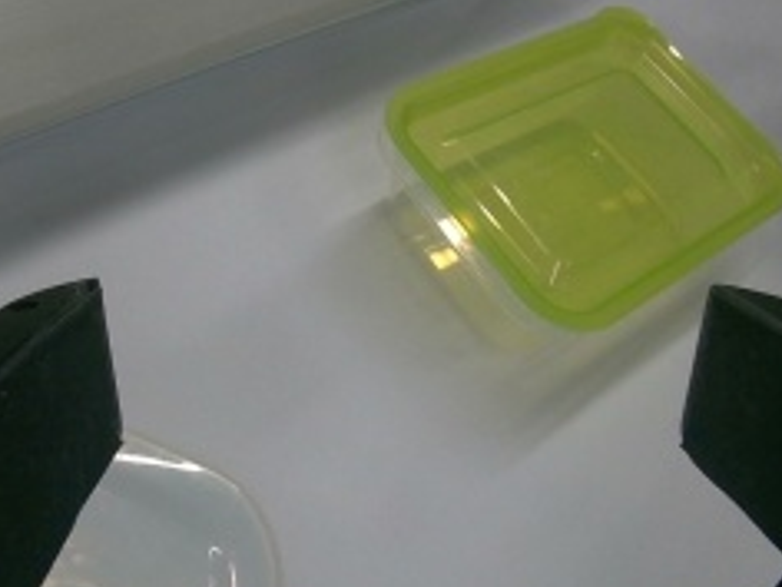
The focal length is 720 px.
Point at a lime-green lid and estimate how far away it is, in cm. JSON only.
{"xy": [601, 170], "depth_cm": 27.7}
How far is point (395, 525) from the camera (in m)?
0.234
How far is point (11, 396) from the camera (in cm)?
7.6
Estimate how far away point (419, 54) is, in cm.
34.1
